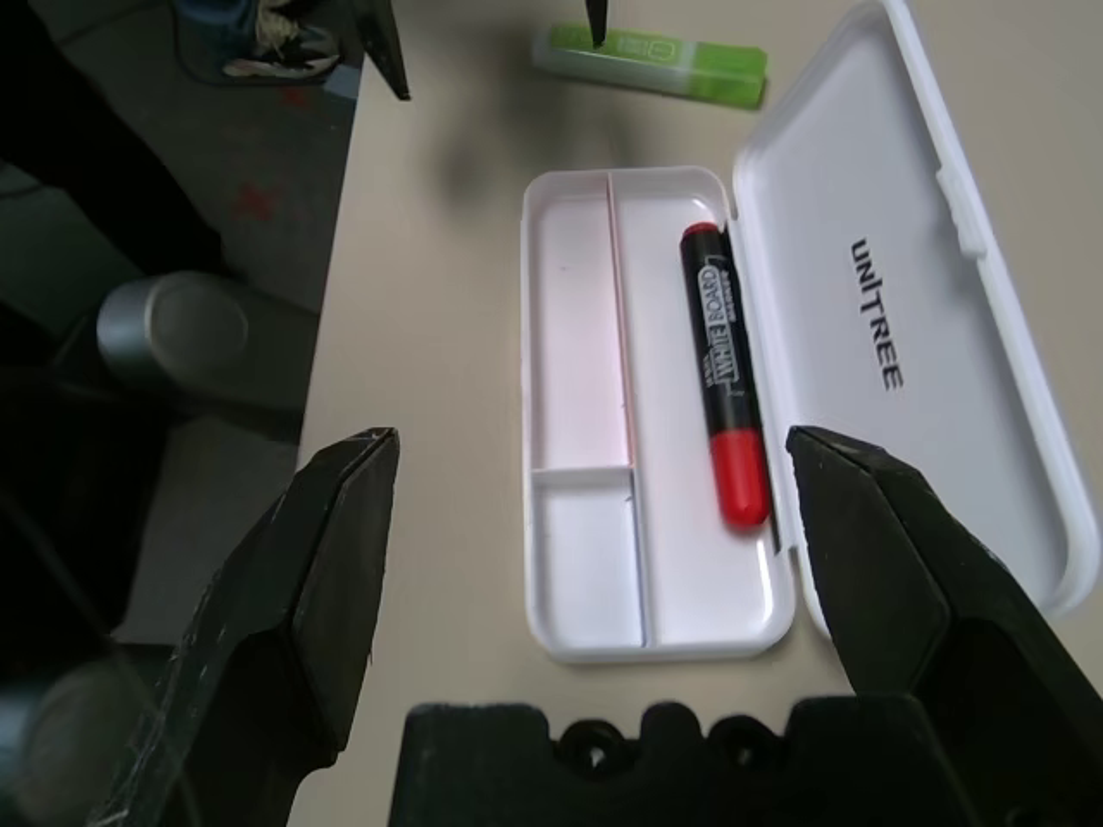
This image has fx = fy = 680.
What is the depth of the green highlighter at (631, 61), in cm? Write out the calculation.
Actual span ~ 11.2 cm
Edges: (532, 48), (766, 80)
Span in the image = sqrt((766 - 532)**2 + (80 - 48)**2) = 236 px
Depth = focal length * actual span / span in the image = 680 * 11.2 / 236 = 32.3 cm
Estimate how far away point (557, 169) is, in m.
0.307
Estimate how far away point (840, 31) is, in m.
0.232
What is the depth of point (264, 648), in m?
0.075
